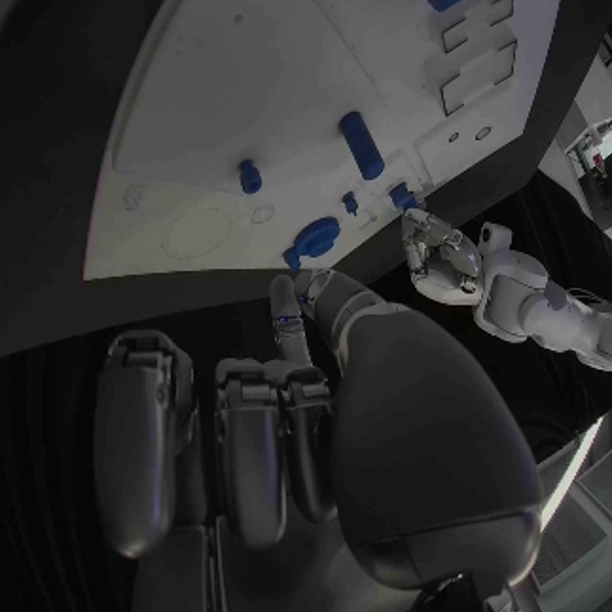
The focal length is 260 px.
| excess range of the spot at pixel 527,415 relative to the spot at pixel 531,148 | 60.8 cm. |
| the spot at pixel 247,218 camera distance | 22.8 cm. |
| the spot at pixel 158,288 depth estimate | 25.1 cm. |
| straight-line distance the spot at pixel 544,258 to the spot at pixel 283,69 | 153.1 cm. |
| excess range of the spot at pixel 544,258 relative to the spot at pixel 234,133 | 83.4 cm. |
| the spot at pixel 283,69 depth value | 11.1 cm. |
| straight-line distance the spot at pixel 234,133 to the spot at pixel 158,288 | 17.5 cm. |
